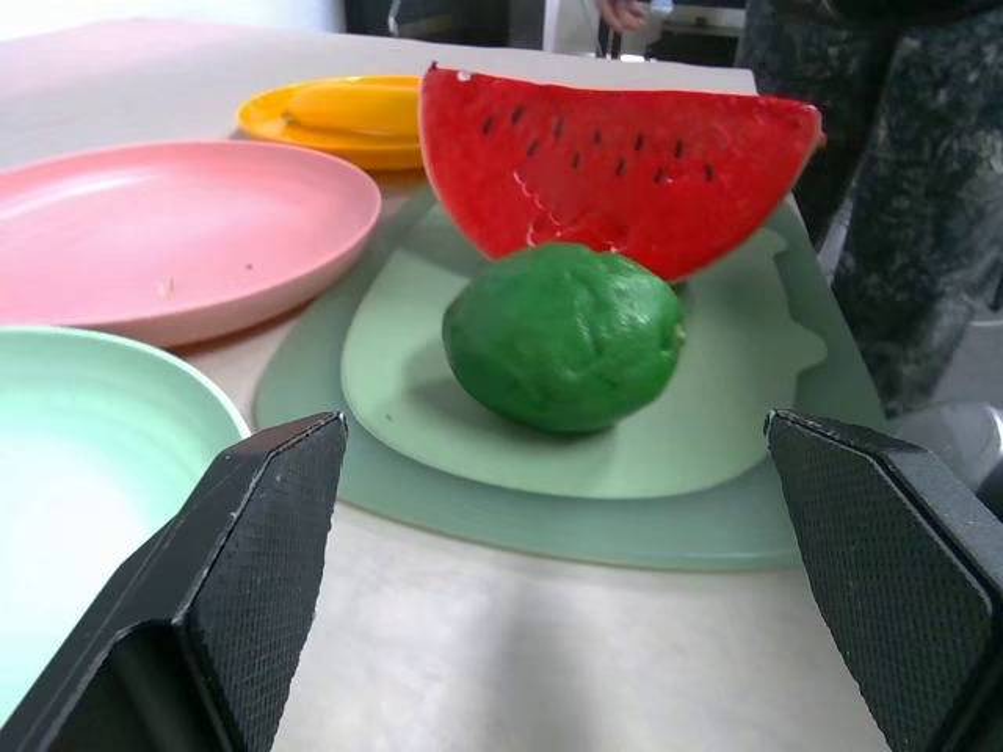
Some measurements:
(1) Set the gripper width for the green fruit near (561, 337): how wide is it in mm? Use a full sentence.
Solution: The estimated width of the green fruit near (561, 337) is 64 millimetres.
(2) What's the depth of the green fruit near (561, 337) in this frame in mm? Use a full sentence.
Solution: The range from the camera to the green fruit near (561, 337) is 157 millimetres.
